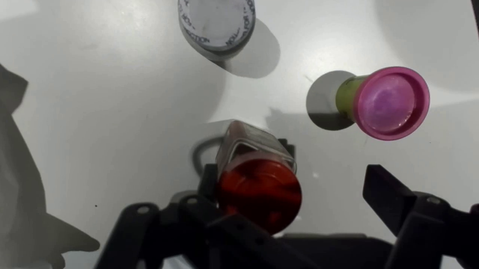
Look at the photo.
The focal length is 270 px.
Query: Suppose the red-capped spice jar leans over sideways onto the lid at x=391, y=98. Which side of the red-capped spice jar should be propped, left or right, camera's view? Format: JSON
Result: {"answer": "right"}
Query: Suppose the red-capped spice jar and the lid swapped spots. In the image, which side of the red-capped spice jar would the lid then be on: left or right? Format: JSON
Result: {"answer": "left"}
